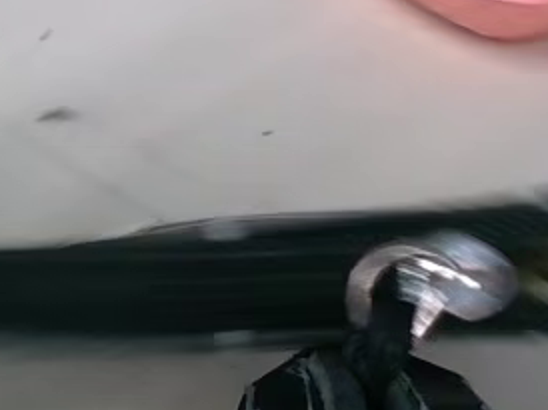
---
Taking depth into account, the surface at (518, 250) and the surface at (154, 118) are 202 mm apart.
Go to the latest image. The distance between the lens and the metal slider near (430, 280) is 91 mm.
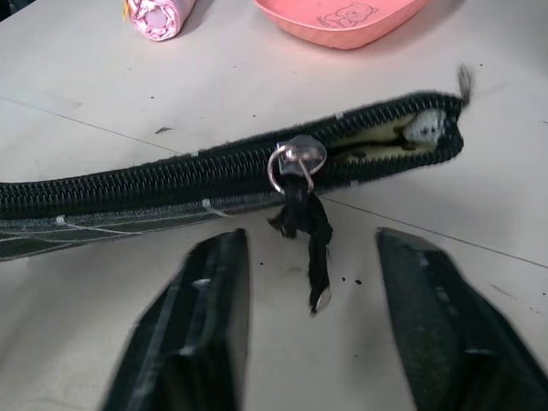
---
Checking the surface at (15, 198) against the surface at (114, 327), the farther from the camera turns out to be the surface at (114, 327).
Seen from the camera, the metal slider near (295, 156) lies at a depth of 88 mm.
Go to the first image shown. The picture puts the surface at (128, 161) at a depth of 264 mm.
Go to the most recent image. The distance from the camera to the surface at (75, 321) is 191 mm.
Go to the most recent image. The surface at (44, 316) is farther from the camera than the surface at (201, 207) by 99 mm.
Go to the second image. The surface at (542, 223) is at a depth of 167 mm.
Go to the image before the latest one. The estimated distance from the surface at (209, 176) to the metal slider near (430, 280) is 172 mm.
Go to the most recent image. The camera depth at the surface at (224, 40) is 358 mm.
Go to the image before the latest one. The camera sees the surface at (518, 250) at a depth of 95 mm.
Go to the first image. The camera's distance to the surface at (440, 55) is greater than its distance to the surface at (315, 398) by 228 mm.
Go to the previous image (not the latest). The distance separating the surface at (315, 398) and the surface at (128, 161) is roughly 198 mm.
